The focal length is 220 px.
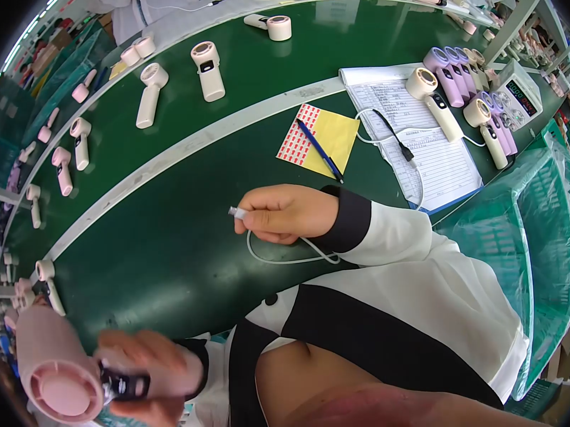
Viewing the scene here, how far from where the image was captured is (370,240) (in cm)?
23.8

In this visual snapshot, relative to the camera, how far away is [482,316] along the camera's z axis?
9.5 cm

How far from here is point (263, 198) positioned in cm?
22.5

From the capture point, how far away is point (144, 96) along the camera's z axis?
0.37m

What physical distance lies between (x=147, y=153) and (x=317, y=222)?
1.374ft

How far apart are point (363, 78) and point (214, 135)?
0.31 metres

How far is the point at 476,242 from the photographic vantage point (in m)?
0.37

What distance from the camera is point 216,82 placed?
0.36 metres

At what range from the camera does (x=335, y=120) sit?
352mm

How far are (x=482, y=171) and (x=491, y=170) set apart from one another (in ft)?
0.16

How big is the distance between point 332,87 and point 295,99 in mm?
81

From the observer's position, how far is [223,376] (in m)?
0.22

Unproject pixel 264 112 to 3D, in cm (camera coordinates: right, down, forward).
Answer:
(-3.8, -18.2, 36.4)

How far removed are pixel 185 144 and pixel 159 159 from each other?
60 millimetres

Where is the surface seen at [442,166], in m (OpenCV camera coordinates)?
(0.294, -0.091, 0.326)

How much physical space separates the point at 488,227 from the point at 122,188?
0.79 meters

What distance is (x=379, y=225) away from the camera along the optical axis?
237mm

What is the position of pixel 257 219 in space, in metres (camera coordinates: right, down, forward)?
(-0.027, 0.005, 0.215)
